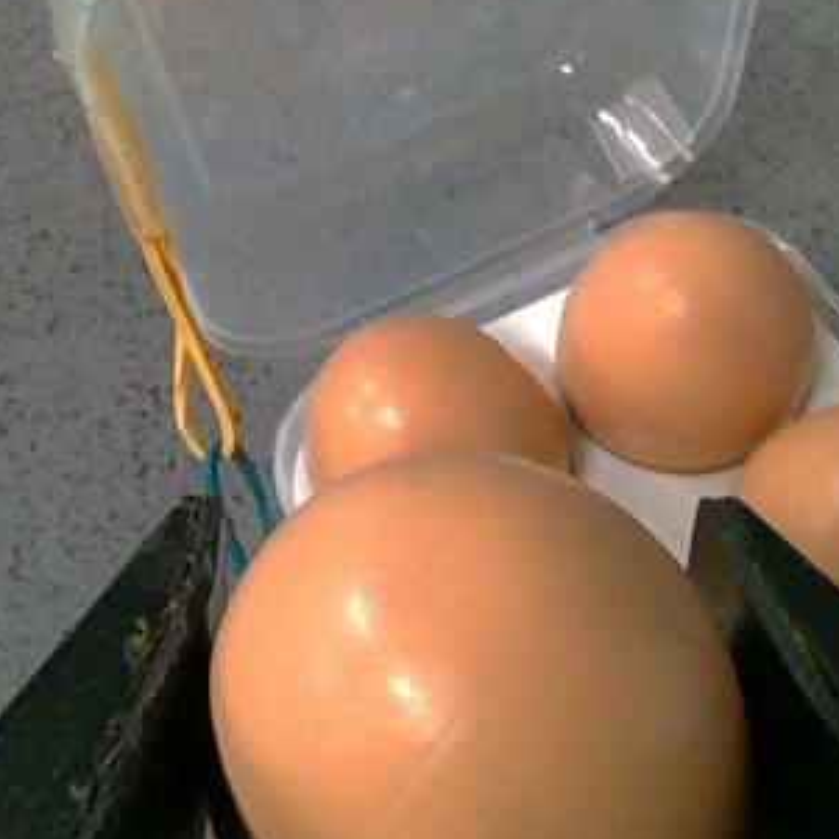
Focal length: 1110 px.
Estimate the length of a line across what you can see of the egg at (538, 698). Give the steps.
True size ≈ 3.8 cm
Endpoints: (213, 698), (740, 698)
Size in pixels = 740 - 213 = 527 px
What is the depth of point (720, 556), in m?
0.089
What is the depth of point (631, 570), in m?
0.080
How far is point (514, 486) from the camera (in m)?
0.084
